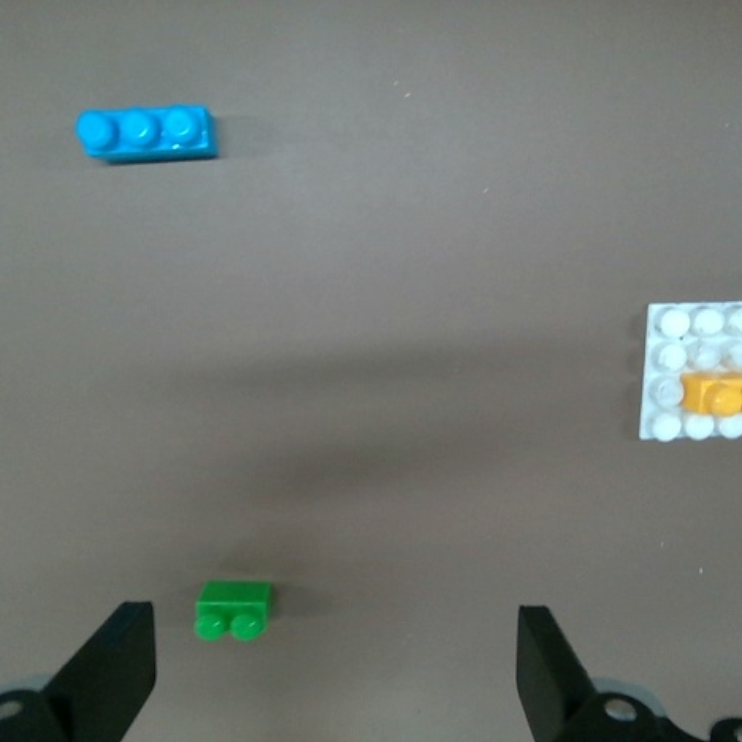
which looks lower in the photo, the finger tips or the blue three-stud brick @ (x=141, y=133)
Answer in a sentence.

In the photo, the finger tips appear lower than the blue three-stud brick @ (x=141, y=133).

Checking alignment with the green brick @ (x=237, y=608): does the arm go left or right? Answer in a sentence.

The side of the gripper that the green brick @ (x=237, y=608) is on is the left.

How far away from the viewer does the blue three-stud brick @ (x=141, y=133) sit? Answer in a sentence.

Measured from the camera, the blue three-stud brick @ (x=141, y=133) is 18.0 inches away.

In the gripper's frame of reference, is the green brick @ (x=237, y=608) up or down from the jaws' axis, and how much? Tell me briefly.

Go 6.9 inches down.

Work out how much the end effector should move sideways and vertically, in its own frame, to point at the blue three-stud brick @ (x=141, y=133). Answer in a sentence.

It's 6.5 inches to the left and 8.8 inches up in the gripper's frame.

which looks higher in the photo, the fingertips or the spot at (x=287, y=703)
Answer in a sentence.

The fingertips are higher in the photo.

